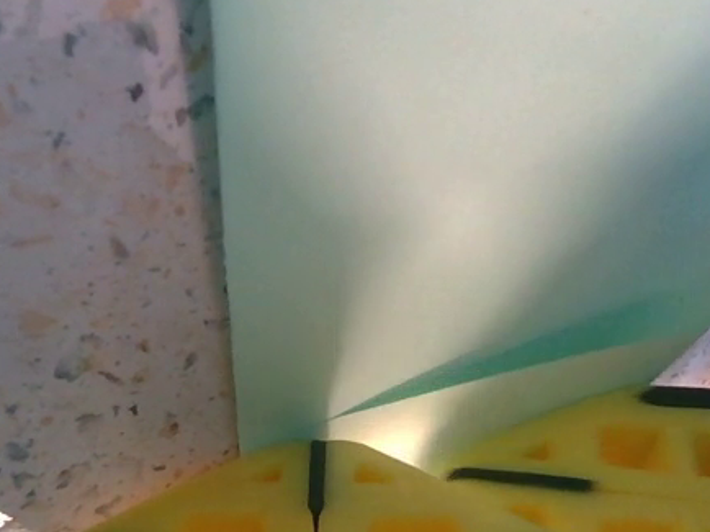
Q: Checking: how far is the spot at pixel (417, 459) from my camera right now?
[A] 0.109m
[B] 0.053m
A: [A] 0.109m
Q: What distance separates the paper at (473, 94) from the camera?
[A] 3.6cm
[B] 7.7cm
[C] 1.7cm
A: [B] 7.7cm
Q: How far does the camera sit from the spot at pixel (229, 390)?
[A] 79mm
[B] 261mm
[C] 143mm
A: [A] 79mm
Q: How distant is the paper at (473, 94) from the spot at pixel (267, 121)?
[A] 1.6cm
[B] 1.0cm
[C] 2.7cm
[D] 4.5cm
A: [C] 2.7cm
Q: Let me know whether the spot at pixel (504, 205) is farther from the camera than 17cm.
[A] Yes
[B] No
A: [B] No
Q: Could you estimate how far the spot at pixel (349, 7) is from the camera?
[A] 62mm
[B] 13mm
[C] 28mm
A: [A] 62mm
